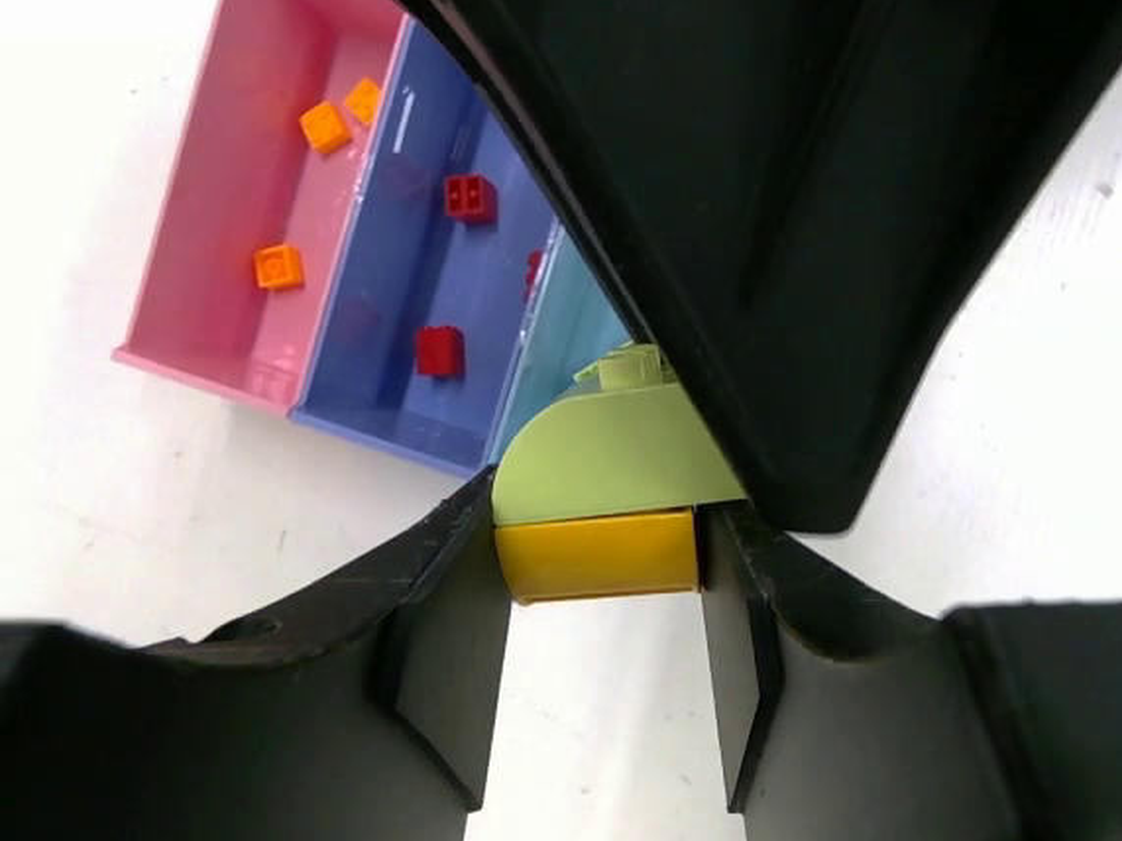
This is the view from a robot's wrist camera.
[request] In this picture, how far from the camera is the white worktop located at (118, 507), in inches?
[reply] About 14.3 in.
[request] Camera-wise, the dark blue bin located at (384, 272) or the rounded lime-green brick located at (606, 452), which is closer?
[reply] The rounded lime-green brick, I think.
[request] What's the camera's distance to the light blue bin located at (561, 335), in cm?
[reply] It's about 30.8 cm away.
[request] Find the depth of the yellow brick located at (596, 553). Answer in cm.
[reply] The yellow brick located at (596, 553) sits about 12.1 cm away.
